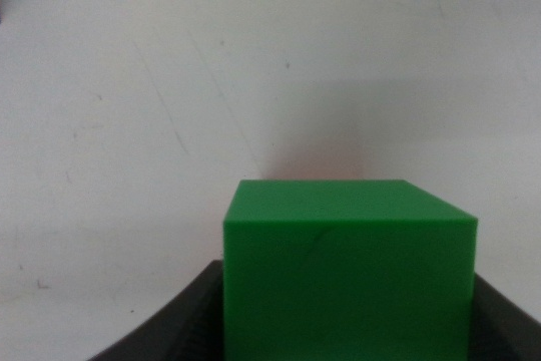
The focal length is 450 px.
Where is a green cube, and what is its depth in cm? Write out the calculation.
Position in the image: (350, 251)
Edges: (224, 270), (473, 270)
Size in the image = 473 − 224 = 249 px
True size ≈ 5.6 cm
Depth = focal length × true size / size in the image = 450 × 5.6 / 249 = 10.1 cm
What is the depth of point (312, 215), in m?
0.111
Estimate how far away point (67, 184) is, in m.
0.199
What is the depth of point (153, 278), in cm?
20.6
